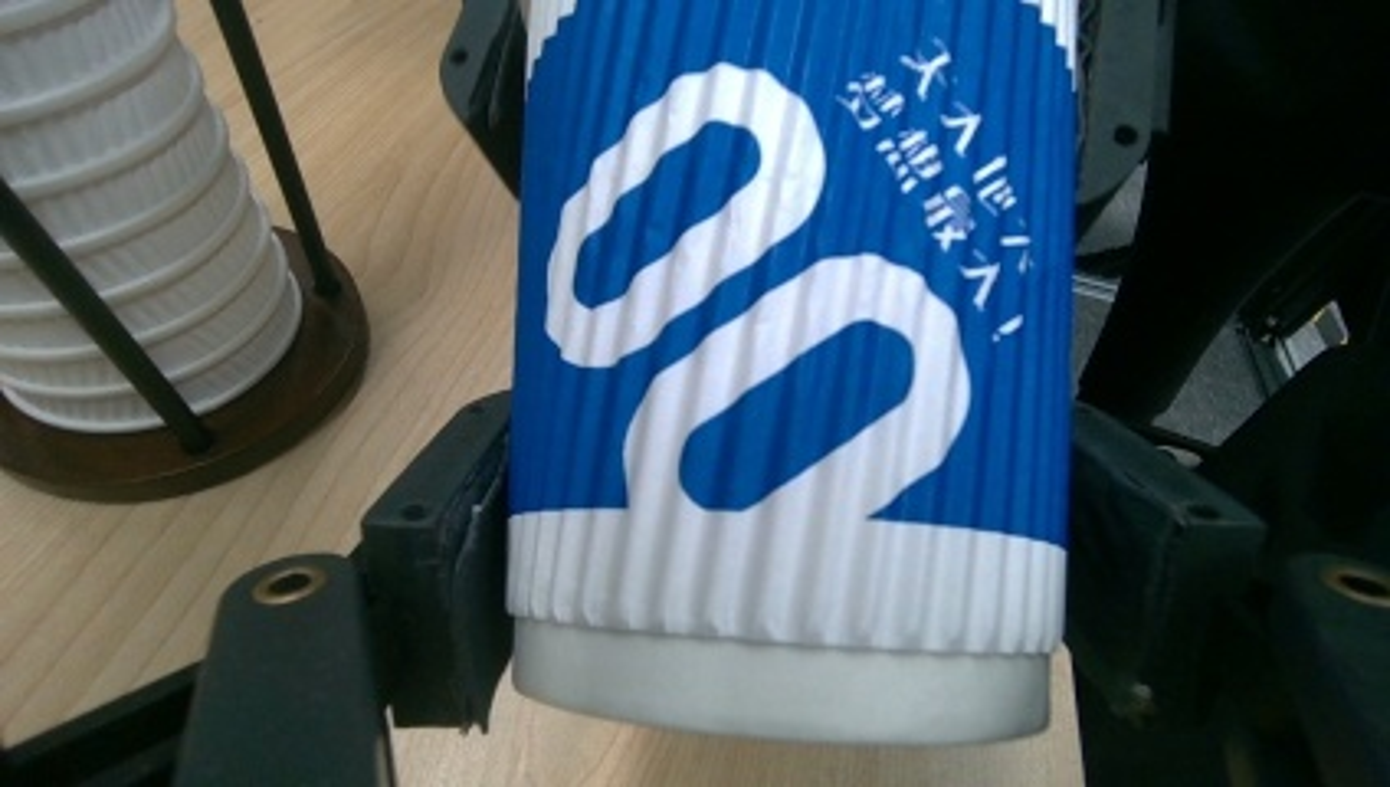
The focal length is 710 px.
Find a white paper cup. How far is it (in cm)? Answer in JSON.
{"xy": [794, 391], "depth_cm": 5.4}
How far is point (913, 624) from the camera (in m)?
0.055
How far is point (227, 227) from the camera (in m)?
0.177
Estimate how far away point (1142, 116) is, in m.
0.092
